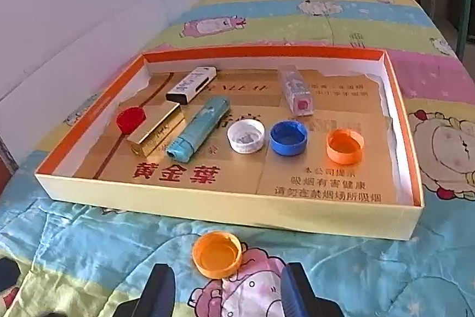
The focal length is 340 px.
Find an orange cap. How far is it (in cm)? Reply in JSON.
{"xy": [217, 253], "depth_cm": 21.2}
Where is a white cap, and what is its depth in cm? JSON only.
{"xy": [247, 132], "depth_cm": 28.4}
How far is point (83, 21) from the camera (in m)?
0.40
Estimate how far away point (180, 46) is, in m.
0.49
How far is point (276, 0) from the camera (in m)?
0.62
